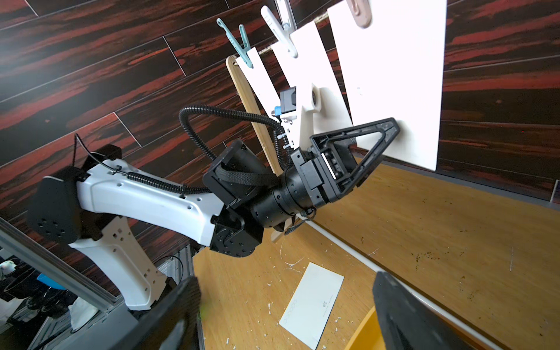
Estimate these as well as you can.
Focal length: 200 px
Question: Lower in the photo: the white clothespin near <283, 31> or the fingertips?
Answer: the fingertips

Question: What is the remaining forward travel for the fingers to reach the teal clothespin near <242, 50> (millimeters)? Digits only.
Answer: 337

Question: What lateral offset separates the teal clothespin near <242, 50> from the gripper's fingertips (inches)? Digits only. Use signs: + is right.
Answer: -3.0

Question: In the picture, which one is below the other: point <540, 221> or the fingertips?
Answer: the fingertips

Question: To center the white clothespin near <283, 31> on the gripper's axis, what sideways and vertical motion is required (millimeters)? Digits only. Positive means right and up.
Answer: [-3, 128]

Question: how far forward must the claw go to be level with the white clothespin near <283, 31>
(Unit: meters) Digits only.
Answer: 0.236

